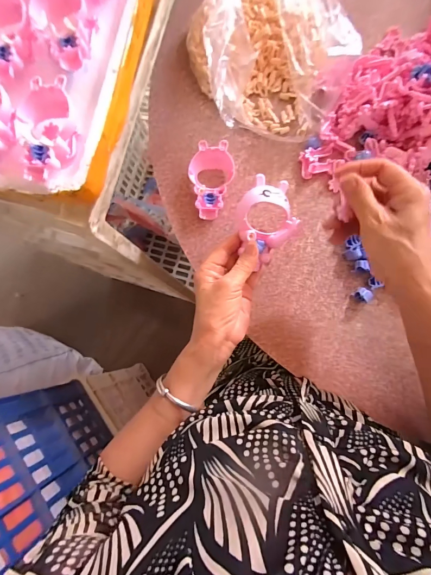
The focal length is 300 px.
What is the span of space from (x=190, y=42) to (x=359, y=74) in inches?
9.55

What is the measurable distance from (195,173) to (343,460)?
1.205 feet

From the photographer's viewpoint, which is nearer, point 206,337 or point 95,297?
point 206,337

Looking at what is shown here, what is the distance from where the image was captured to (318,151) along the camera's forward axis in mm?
417

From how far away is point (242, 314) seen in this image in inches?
13.33

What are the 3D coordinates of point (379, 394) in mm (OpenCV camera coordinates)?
(197, 128, 366)

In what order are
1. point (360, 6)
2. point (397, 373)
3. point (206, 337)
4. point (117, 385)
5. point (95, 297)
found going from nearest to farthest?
point (206, 337)
point (397, 373)
point (360, 6)
point (117, 385)
point (95, 297)

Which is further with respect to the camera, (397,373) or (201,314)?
(397,373)

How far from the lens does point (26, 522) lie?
1.430ft

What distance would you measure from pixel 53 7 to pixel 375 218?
40.9 centimetres

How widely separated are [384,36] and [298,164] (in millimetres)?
230

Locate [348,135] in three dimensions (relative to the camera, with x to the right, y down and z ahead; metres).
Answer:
(0.179, -0.205, 0.411)

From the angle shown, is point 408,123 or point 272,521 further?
point 408,123

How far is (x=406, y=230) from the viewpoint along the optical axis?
261 mm

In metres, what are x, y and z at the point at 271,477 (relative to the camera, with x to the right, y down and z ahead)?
(0.040, 0.136, 0.218)

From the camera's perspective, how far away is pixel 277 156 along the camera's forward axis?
42.5 centimetres

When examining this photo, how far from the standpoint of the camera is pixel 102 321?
1.247m

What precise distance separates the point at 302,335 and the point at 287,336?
0.061 ft

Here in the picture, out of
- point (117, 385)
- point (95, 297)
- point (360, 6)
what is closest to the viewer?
point (360, 6)

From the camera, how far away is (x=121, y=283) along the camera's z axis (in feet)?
4.021

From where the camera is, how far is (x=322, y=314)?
386mm

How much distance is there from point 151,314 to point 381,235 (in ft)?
3.316

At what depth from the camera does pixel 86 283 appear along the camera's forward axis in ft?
4.125
